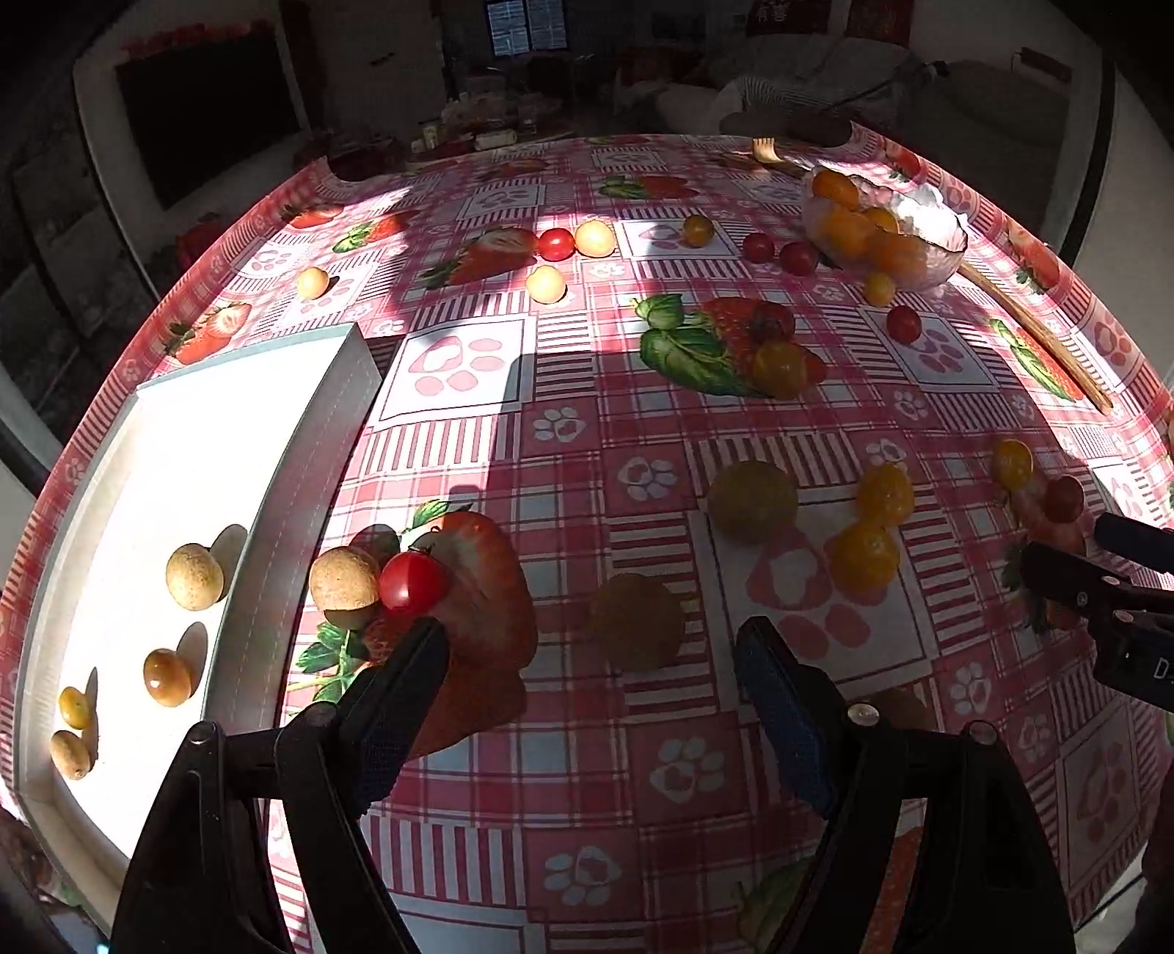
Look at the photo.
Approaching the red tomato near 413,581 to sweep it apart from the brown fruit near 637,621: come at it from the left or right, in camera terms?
right
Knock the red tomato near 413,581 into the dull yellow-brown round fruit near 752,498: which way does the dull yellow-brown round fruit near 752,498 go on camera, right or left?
right
